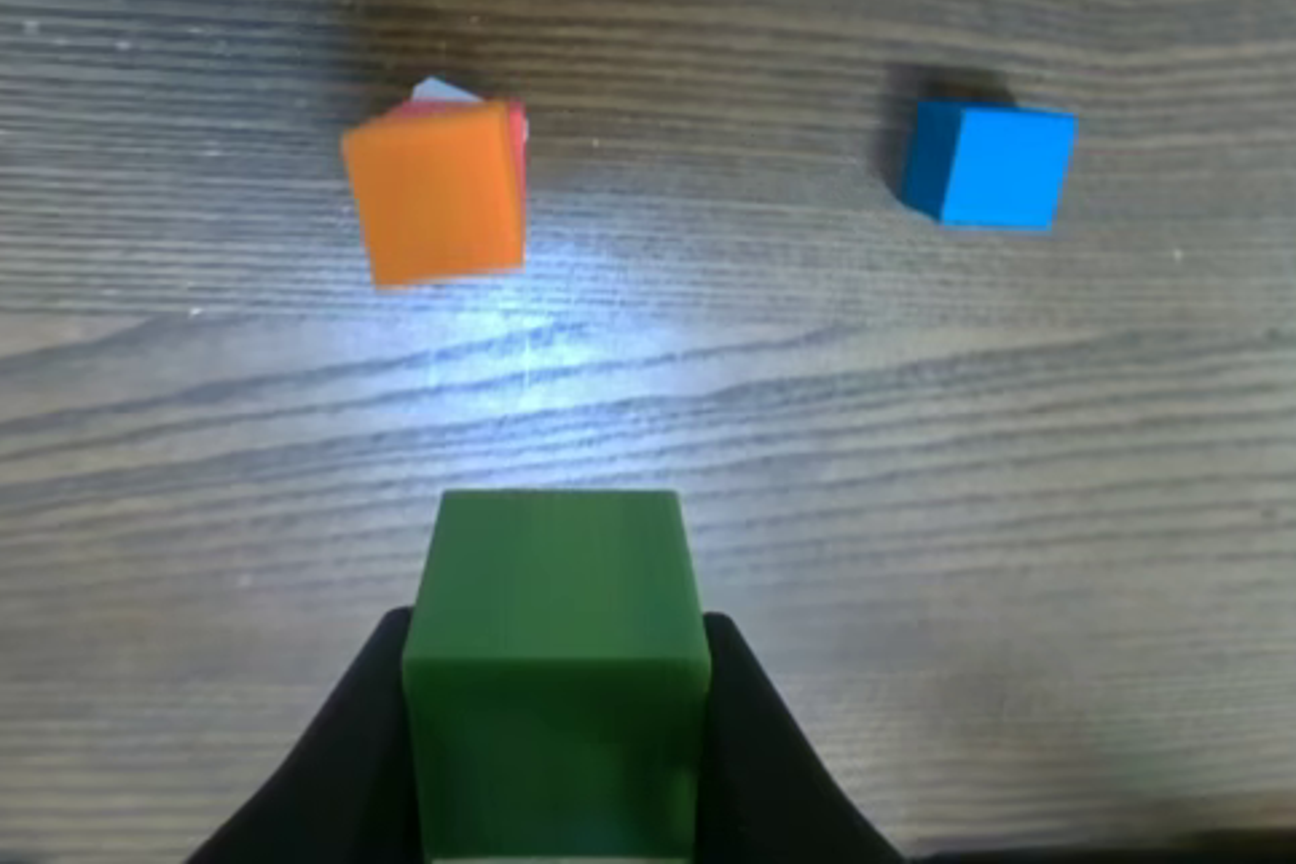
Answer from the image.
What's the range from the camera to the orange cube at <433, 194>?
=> 15.4 centimeters
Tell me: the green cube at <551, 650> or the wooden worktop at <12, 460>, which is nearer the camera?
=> The green cube
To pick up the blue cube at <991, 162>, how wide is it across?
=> 3.6 centimeters
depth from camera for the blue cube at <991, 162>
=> 19.6 centimeters
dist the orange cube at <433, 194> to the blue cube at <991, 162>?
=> 12.7 centimeters
